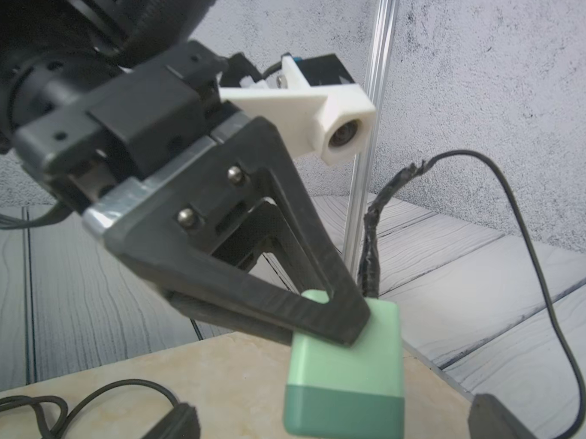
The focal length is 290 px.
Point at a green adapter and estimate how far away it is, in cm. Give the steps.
Location: (345, 383)
Endpoints: (290, 364), (403, 373)
Size in pixels = sqrt((403 - 290)^2 + (373 - 364)^2) = 113 px
True size ≈ 3.9 cm
Distance from the camera = focal length * true size / size in pixels = 290 * 3.9 / 113 = 10.0 cm
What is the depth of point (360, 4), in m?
0.611
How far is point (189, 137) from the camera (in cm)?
9.5
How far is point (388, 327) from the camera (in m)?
0.105
